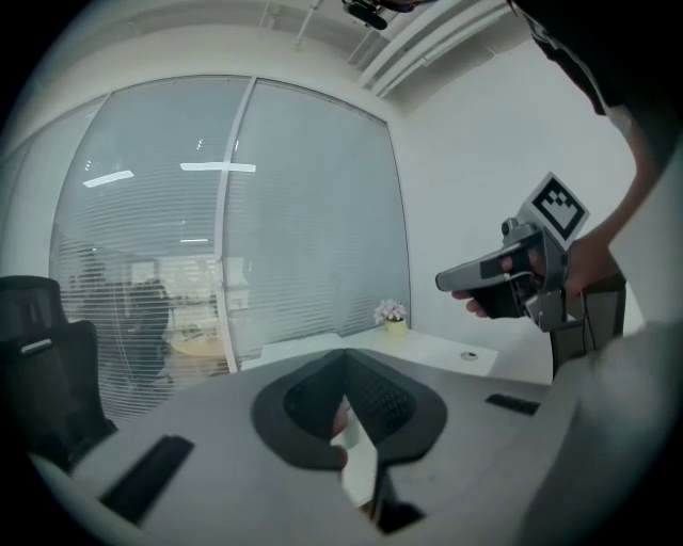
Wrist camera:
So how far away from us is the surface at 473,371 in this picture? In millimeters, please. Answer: It's about 367 mm away.
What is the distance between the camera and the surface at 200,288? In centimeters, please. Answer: Around 49.5 cm.
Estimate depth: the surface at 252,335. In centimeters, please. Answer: I'd say 58.5 cm.
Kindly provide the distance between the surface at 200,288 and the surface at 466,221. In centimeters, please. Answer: Estimated: 127.8 cm.
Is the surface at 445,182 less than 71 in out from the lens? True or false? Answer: true
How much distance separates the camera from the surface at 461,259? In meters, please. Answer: 0.750 m, roughly.
